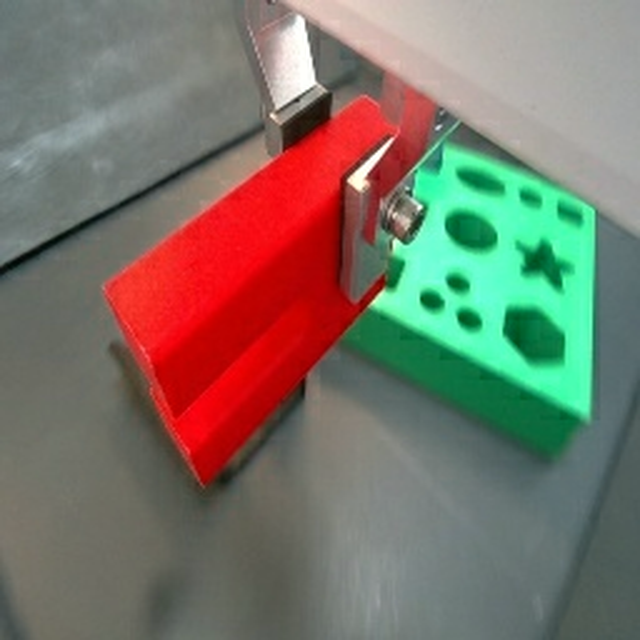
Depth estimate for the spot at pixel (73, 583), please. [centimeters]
25 centimeters.
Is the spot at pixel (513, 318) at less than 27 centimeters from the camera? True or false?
False.
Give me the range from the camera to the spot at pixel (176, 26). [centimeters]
50 centimeters.
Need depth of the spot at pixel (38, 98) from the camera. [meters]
0.41 meters.
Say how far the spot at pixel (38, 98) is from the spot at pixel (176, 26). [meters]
0.18 meters.
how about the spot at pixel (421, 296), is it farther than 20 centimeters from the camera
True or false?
True.
